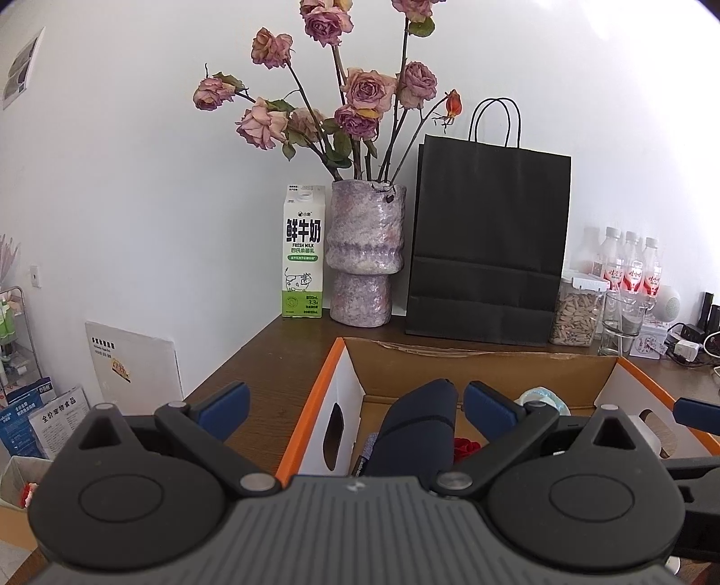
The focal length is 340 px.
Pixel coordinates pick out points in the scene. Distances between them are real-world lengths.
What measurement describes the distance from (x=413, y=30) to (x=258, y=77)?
411 millimetres

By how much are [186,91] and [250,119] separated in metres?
0.427

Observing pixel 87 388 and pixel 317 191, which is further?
pixel 87 388

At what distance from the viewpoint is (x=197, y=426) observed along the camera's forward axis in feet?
0.261

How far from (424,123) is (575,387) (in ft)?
1.648

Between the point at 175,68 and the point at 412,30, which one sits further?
the point at 175,68

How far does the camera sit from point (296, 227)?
556mm

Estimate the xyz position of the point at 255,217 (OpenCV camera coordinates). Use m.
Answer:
(-0.212, -0.175, 0.666)

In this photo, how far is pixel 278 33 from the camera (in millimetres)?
547

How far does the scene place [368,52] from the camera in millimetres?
537

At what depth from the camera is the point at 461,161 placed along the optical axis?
488mm

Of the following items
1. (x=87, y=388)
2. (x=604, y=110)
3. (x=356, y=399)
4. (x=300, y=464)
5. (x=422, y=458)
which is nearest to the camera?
(x=300, y=464)

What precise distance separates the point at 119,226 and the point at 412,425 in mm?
905

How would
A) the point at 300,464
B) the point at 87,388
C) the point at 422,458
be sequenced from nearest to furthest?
the point at 300,464, the point at 422,458, the point at 87,388

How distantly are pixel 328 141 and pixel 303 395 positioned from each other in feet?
1.309

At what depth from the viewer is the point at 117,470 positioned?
0.051 m

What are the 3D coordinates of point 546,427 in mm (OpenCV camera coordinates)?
(53, 36, 79)

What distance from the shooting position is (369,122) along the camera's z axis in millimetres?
410

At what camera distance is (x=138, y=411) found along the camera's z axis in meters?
0.891

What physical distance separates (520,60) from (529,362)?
59.5 cm

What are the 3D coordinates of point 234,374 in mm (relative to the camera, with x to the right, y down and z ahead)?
(-150, 90, 387)

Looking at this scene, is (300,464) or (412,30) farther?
(412,30)

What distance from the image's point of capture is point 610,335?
1.531 ft
